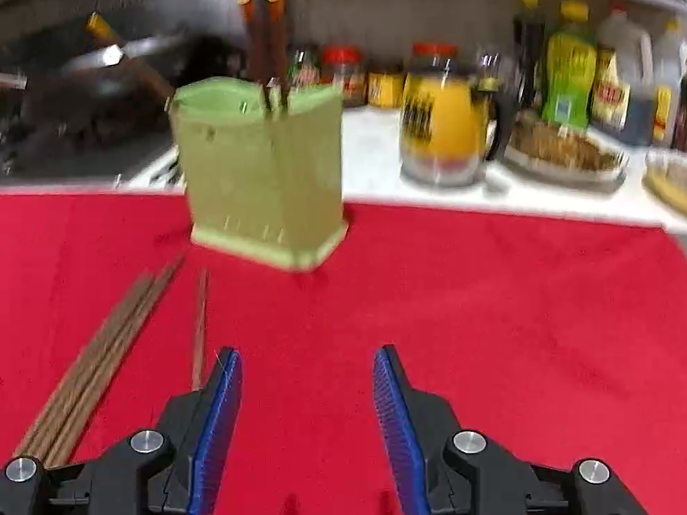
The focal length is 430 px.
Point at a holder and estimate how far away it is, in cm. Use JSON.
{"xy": [265, 175], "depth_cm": 32.4}
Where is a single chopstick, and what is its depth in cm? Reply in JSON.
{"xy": [200, 328], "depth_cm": 30.1}
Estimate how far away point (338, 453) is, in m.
0.215
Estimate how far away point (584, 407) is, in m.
0.214
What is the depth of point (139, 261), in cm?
38.1
